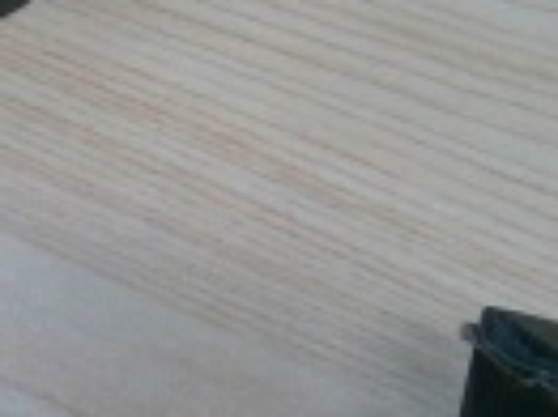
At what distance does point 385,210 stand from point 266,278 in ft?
0.065

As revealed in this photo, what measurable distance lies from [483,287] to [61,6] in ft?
0.239

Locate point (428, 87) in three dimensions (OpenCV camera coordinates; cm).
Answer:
(2.0, -1.7, 14.6)

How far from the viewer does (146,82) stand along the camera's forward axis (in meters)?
0.137

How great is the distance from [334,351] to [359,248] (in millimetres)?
16

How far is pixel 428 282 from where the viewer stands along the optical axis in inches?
4.94

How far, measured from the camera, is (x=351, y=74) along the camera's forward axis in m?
0.144

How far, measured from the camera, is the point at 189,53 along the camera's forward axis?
0.141m

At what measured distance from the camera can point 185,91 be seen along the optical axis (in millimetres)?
137

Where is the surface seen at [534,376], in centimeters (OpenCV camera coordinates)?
(2.1, 1.4, 8.3)

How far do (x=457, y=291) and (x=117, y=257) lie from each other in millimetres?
43

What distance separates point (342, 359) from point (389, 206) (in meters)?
0.025

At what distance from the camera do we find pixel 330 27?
0.489 feet

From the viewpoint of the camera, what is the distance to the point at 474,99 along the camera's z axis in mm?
146

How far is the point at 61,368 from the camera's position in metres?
0.108

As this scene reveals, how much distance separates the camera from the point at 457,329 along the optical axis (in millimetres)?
122

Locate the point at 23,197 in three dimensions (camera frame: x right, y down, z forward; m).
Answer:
(-0.034, -0.002, 0.121)

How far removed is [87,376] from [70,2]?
0.063 m
